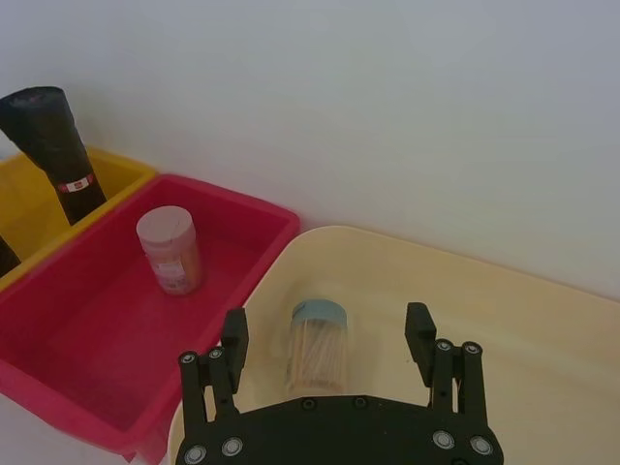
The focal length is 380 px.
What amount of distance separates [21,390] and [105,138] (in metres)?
0.298

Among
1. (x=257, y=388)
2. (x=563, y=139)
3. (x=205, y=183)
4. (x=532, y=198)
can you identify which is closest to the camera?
(x=563, y=139)

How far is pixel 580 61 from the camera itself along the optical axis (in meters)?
0.220

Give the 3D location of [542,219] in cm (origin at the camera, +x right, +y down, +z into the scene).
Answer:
(17.9, -1.0, 29.2)

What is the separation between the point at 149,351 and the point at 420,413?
297 mm

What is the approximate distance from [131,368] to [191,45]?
0.284 meters

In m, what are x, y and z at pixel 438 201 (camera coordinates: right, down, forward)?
(0.107, -0.026, 0.321)

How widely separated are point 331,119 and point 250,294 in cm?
15.8

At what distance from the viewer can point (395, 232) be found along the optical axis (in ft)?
1.175

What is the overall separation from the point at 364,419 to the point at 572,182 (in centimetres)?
24.7

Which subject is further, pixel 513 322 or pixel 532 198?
pixel 513 322

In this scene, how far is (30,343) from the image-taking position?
12.84 inches

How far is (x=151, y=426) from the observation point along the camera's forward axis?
230 mm

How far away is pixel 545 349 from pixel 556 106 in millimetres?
219

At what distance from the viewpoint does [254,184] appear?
0.394 meters

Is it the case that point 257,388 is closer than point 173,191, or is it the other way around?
point 257,388

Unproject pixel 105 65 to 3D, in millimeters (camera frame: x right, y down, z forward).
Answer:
(-206, -167, 375)

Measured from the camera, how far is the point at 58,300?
34.0 centimetres

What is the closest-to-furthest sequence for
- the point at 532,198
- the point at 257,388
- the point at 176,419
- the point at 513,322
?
the point at 176,419, the point at 532,198, the point at 257,388, the point at 513,322

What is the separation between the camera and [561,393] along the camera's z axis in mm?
323

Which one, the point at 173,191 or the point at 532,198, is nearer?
the point at 532,198

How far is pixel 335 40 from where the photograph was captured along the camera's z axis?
0.273 m

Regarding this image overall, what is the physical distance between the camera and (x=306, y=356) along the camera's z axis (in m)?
0.305
